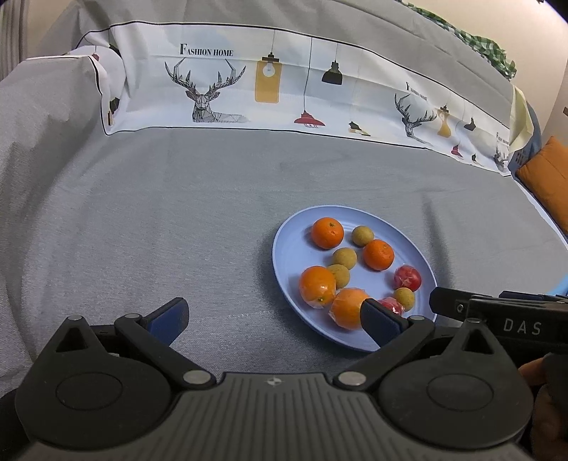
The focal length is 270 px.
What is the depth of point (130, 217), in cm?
28.0
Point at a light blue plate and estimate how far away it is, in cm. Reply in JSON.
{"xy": [294, 251], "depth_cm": 29.3}
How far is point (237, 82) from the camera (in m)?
0.550
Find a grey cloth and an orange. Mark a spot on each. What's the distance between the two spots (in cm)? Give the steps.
Grey cloth: at (115, 225), depth ≈ 26.7 cm
Orange: at (328, 232), depth ≈ 29.3 cm
Offset in the image plane ≈ 24.5 cm
Depth offset = 29.3 − 26.7 = 2.6 cm
Distance = √(offset in the image plane² + depth offset²) = √(24.5² + 2.6²) = 24.6 cm
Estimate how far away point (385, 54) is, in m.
0.564
